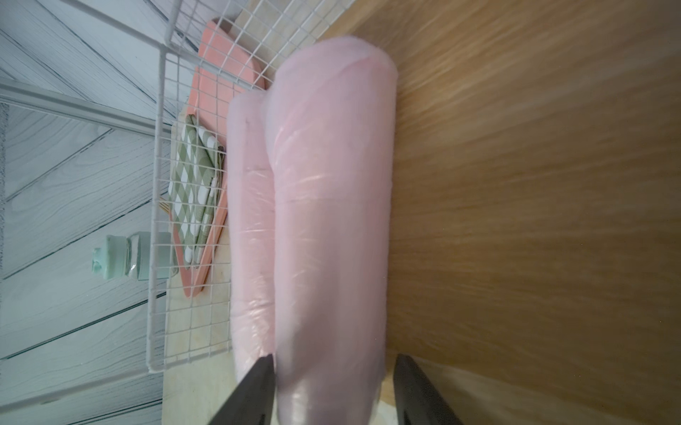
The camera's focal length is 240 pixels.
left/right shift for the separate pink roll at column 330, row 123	0.1 inches left
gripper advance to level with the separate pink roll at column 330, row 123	0.7 inches
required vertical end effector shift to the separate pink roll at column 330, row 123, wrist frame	3.2 inches up
